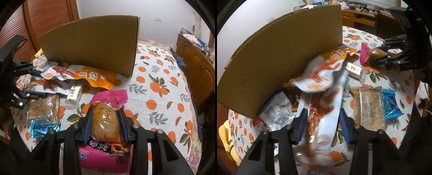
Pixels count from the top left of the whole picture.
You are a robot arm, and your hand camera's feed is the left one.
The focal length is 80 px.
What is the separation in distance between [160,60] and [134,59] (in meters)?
0.144

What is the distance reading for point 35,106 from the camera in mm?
120

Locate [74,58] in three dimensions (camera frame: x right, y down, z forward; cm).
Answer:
(-8.0, -7.9, 19.4)

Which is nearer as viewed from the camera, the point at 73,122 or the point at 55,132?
the point at 55,132

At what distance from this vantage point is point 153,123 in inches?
4.24

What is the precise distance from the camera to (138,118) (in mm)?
118

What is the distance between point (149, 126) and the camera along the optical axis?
0.106m

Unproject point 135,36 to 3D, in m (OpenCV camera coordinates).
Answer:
(0.047, -0.081, 0.104)

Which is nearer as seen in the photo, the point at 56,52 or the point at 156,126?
the point at 156,126

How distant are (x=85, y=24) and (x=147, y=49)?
0.807 feet

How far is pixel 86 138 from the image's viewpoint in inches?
2.57

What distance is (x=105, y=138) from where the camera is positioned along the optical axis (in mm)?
74

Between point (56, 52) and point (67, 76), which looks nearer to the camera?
point (67, 76)

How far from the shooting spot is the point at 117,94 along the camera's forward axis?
0.112 meters

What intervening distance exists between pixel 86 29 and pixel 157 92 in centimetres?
17.9

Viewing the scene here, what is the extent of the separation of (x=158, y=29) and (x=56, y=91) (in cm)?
220.5

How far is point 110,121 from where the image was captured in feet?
0.288

